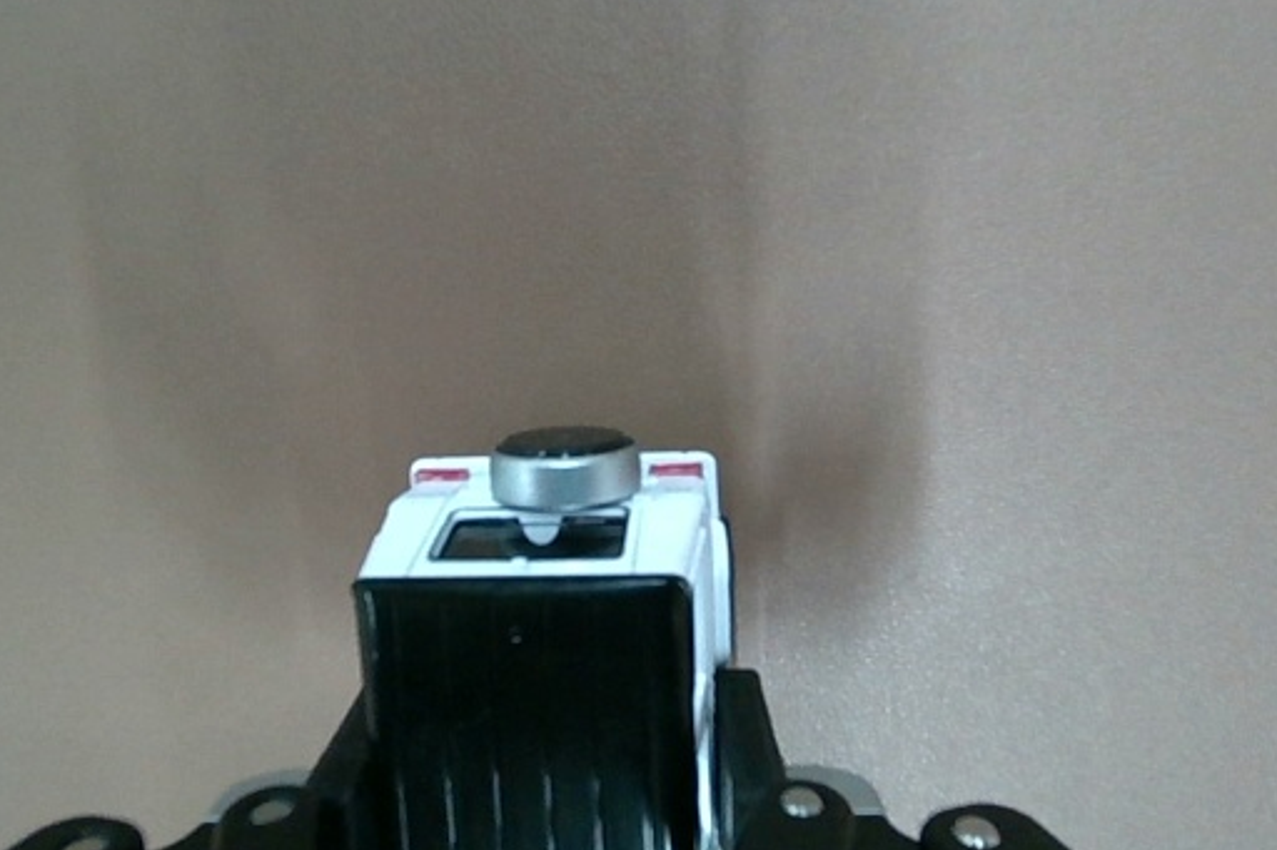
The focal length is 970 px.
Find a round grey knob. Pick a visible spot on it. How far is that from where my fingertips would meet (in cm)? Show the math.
Where the fingertips would meet: at (565, 722), depth ≈ 16.4 cm
Round grey knob: at (564, 469), depth ≈ 12.9 cm
Forward = object depth - fingertip depth = 12.9 - 16.4 = -3.5 cm
Right of the fingertips ≈ 0.2 cm
Down from the fingertips ≈ -4.7 cm
Total distance = √(forward² + right² + down²) = √((-3.5)² + 0.2² + (-4.7)²) = 5.9 cm
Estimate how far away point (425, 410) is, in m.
0.169
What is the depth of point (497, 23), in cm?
15.9
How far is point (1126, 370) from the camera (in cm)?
15.5
